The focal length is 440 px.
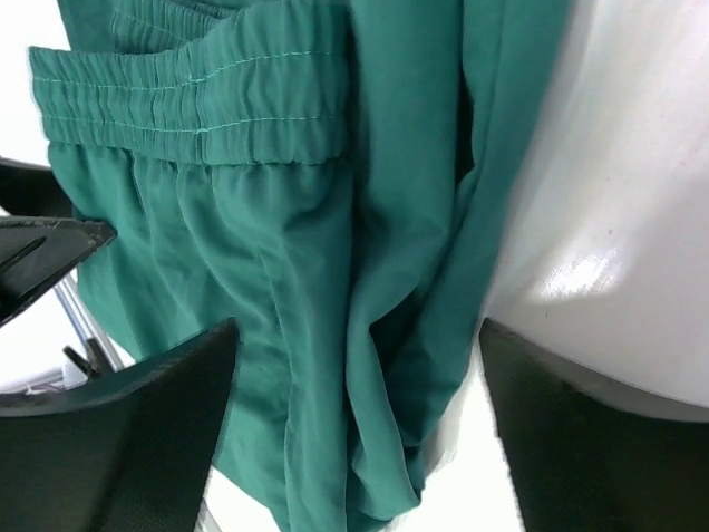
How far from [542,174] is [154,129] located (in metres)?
0.157

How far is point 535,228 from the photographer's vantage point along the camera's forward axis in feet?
0.407

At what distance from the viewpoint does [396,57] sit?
112mm

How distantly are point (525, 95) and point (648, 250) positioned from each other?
0.049 m

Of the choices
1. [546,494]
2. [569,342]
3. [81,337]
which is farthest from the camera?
[81,337]

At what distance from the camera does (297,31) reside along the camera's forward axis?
0.406ft

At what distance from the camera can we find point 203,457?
0.101 m

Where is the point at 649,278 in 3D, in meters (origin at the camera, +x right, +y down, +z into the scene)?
(0.074, 0.003, 0.107)

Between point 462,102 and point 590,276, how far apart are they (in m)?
0.058

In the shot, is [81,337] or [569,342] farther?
[81,337]

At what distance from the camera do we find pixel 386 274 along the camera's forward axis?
12.3 cm

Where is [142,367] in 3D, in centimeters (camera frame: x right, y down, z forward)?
(-4.8, 2.3, 9.7)

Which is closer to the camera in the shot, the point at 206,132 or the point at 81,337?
the point at 206,132

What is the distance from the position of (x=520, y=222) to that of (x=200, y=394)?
3.82 inches

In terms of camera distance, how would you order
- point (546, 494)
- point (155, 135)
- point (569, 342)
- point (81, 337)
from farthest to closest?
point (81, 337) → point (155, 135) → point (569, 342) → point (546, 494)

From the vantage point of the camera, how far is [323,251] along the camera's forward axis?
128mm

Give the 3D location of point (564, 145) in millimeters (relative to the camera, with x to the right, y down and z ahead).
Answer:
(56, -32, 114)

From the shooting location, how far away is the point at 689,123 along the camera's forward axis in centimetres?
9.6

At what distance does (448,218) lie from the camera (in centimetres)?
11.6

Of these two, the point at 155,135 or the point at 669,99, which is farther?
the point at 155,135

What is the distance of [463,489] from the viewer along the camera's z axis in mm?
162

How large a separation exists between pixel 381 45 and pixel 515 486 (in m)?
0.114

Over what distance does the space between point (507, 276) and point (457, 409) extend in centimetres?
5.5
